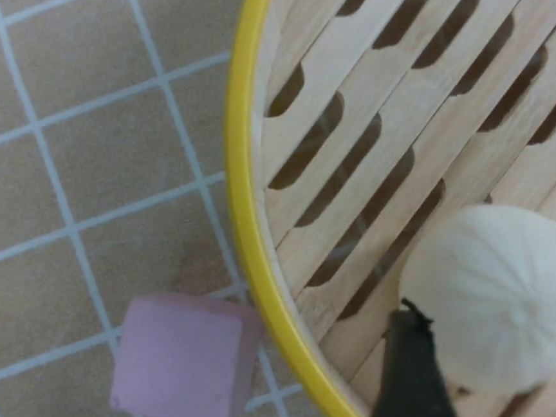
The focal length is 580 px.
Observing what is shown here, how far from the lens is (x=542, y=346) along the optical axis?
0.457 feet

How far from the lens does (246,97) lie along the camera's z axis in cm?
14.1

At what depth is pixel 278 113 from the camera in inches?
6.65

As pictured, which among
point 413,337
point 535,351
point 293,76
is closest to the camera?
point 413,337

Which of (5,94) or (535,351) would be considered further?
(5,94)

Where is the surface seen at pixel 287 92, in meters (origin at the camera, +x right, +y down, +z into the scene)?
(0.003, -0.034, 0.169)

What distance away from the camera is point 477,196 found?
17.0 cm

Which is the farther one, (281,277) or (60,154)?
(60,154)

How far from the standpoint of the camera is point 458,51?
6.79 inches

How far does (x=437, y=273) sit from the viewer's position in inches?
5.61

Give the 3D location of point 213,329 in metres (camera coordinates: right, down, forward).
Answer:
(-0.019, 0.035, 0.169)

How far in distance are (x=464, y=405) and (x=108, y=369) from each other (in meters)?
0.120

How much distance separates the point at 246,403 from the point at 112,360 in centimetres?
4.9

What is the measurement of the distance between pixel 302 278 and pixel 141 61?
0.335 ft

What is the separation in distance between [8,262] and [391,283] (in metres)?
0.137

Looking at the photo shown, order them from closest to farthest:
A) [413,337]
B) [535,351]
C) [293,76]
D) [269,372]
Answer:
[413,337] < [535,351] < [293,76] < [269,372]

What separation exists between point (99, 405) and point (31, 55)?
0.415 feet

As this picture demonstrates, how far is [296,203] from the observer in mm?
167

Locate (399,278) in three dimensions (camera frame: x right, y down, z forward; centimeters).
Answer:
(3.4, 2.0, 16.0)

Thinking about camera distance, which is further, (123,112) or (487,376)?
(123,112)

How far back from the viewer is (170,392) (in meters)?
0.169

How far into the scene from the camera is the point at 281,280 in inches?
5.56
